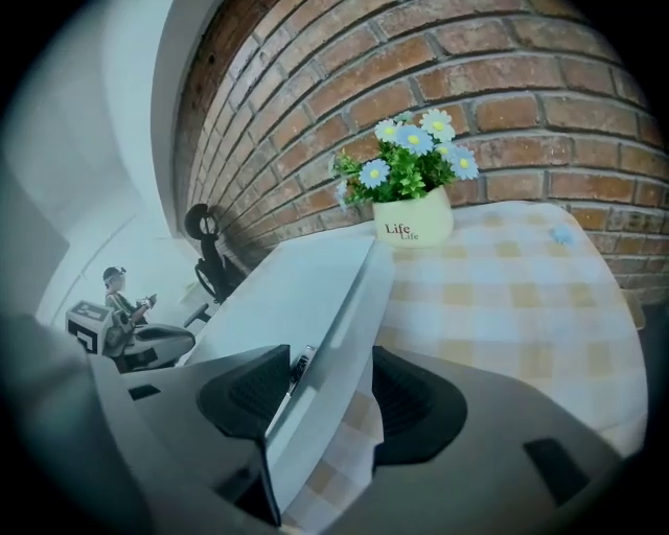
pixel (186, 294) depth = 1.200 meters
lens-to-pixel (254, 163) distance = 0.377 meters
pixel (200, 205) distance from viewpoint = 0.590 meters
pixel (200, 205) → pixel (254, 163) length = 0.457 meters
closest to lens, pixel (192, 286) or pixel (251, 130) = pixel (251, 130)
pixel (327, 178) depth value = 0.322 meters
